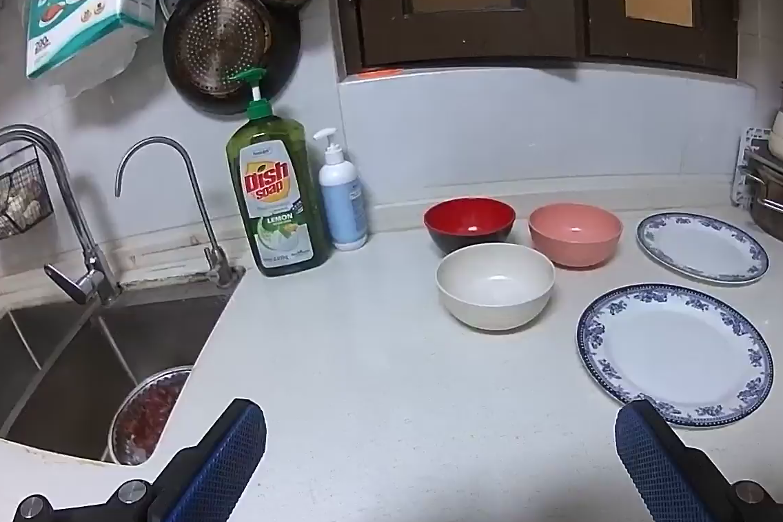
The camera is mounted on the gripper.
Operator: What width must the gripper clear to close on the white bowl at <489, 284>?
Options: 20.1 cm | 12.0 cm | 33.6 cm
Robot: 12.0 cm
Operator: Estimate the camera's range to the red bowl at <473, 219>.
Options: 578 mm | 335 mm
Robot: 578 mm
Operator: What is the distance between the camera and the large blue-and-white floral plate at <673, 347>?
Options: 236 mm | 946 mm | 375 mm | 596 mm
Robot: 375 mm
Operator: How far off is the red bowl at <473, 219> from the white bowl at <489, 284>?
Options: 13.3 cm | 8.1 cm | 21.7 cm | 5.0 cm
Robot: 13.3 cm
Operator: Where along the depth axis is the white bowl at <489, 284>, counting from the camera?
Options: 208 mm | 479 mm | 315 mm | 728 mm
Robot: 479 mm
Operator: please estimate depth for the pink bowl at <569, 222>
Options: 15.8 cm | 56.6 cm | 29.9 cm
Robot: 56.6 cm
